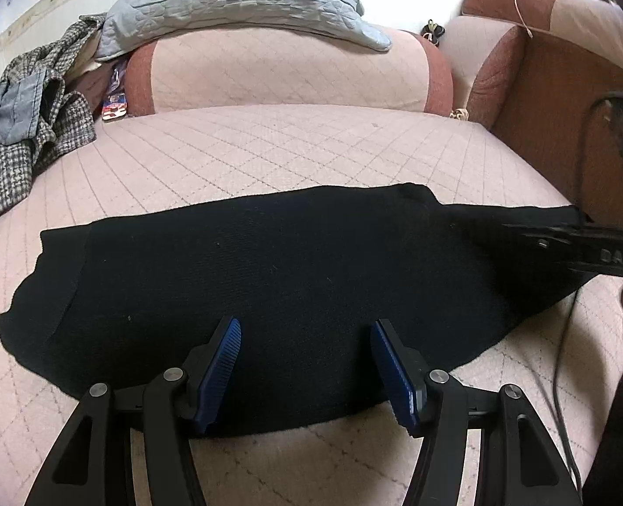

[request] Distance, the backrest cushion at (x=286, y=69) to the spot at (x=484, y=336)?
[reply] 560 mm
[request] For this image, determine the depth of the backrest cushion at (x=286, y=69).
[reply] 461 mm
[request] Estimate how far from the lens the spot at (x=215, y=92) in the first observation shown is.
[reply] 465 mm
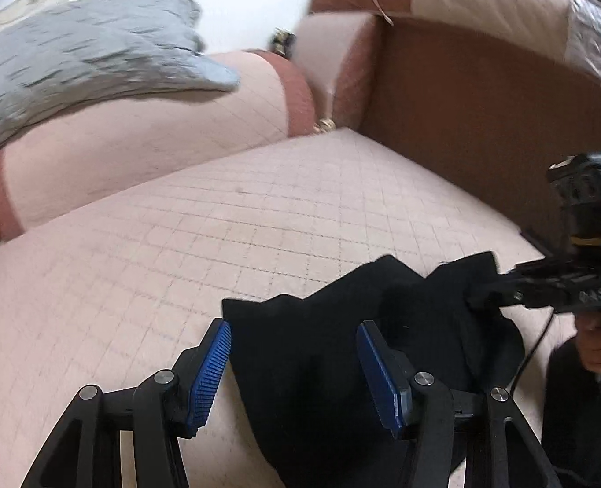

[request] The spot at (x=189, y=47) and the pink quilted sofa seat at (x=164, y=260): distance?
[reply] 395 mm
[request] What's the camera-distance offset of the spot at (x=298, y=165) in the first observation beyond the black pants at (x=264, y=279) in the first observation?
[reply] 134 mm
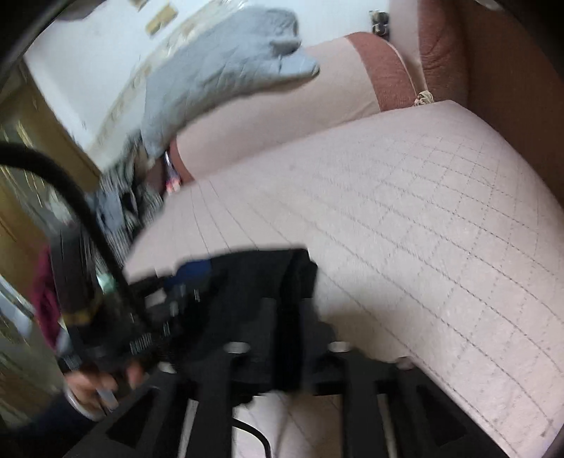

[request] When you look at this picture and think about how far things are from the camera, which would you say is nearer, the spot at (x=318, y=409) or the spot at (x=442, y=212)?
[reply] the spot at (x=318, y=409)
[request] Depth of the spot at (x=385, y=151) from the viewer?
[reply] 286 mm
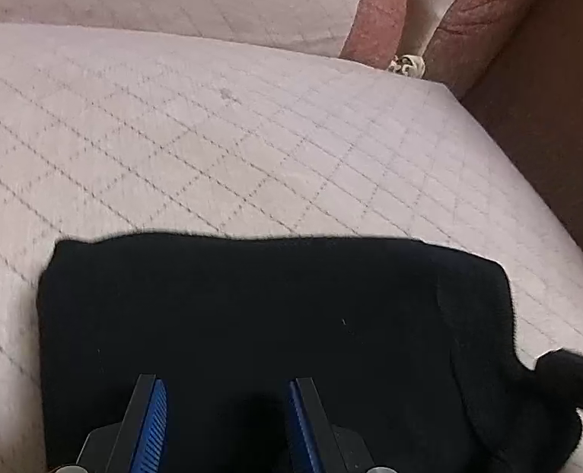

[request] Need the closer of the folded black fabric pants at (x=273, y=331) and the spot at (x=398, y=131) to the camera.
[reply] the folded black fabric pants at (x=273, y=331)
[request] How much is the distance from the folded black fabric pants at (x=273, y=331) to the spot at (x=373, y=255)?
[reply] 60 mm
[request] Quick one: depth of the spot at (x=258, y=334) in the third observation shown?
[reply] 88 mm
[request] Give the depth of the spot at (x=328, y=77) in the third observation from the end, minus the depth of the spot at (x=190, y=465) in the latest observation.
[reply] 473 mm
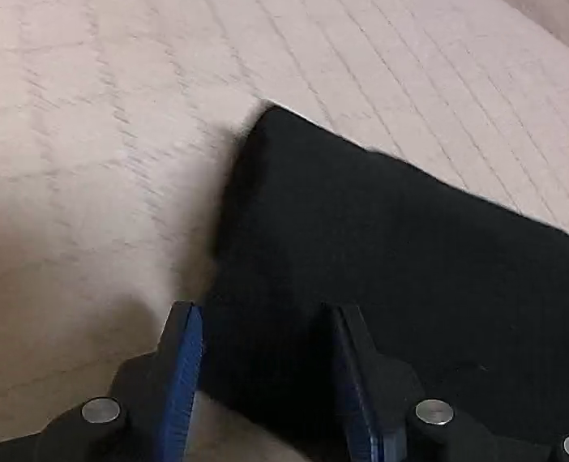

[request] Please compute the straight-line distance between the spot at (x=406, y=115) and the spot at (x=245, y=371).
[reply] 181 mm
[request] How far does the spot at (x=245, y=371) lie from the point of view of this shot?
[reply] 142 mm
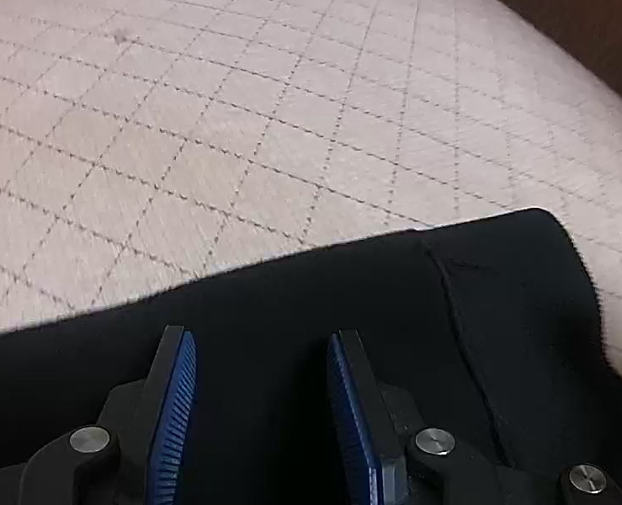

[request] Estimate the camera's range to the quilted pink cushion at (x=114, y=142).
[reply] 237 mm
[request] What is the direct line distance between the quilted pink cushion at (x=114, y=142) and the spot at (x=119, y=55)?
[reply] 82 mm
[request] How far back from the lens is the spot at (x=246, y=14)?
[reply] 340 mm
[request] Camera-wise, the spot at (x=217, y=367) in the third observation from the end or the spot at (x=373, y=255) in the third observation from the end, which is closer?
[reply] the spot at (x=217, y=367) in the third observation from the end
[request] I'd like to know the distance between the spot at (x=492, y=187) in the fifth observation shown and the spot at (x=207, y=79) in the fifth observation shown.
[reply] 166 mm
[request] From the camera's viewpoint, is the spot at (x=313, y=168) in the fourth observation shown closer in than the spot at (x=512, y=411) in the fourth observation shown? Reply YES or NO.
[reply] NO
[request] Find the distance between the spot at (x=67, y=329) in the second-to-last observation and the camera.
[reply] 136 mm
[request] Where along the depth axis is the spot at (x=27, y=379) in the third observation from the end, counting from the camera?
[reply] 164 mm
